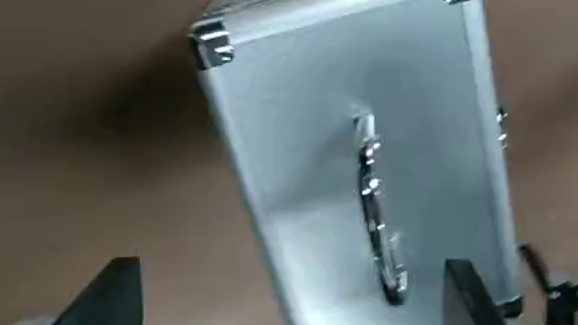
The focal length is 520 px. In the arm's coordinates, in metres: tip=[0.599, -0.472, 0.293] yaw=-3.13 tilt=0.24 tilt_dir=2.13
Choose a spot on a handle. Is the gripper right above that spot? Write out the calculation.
Handle: at (390, 268)
Spot straight below the gripper: (280, 114)
Gap right in the image ≈ 0.059 m
Gap up in the image ≈ -0.091 m
Image right, in the arm's axes = (cos(yaw), sin(yaw)) = (cos(-3.13), sin(-3.13)) = (-1.000, -0.012)
Image up, in the arm's axes = (-sin(yaw), cos(yaw)) = (0.012, -1.000)
Move = gap right × image right + gap up × image up = 0.059 × (-1.000, -0.012) + (-0.091) × (0.012, -1.000) = (-0.060, 0.090) m
Goal = tip + move = (0.599, -0.472) + (-0.060, 0.090) = (0.539, -0.382) m
Length of the move = √((-0.060)² + 0.090²) = 0.108 m
Lined up (within 0.02 m)? 0.108 ≥ 0.02, so no
